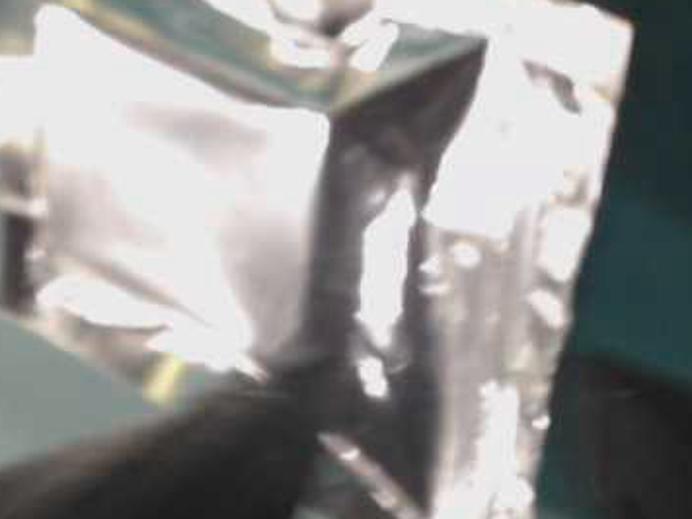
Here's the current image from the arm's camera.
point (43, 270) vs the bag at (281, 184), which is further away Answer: point (43, 270)
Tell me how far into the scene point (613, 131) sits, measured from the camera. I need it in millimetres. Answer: 211 mm
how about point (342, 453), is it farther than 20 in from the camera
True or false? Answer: false
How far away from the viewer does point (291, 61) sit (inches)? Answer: 10.2 in
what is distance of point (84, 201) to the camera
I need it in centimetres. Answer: 32.0 cm
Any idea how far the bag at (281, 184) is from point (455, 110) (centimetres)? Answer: 5.0 cm
